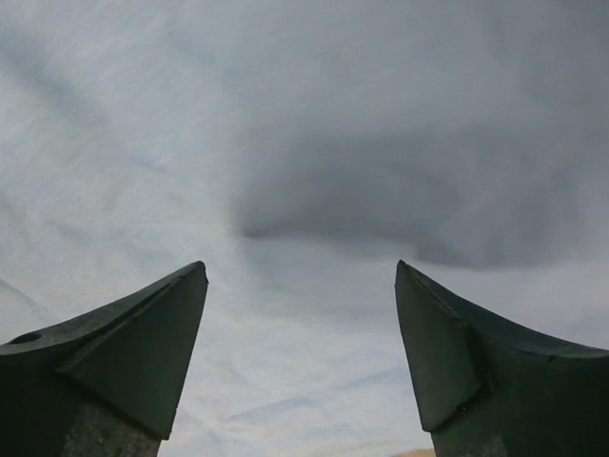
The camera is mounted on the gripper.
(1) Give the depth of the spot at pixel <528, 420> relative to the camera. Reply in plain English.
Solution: Depth: 6.0 cm.
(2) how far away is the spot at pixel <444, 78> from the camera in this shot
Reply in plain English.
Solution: Maybe 13.5 cm.
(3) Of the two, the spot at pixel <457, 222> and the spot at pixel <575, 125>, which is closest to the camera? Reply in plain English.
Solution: The spot at pixel <575, 125>.
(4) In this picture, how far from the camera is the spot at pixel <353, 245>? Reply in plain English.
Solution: Roughly 17.4 cm from the viewpoint.
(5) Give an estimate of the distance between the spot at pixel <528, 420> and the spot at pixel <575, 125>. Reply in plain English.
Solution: It's about 12.3 cm.
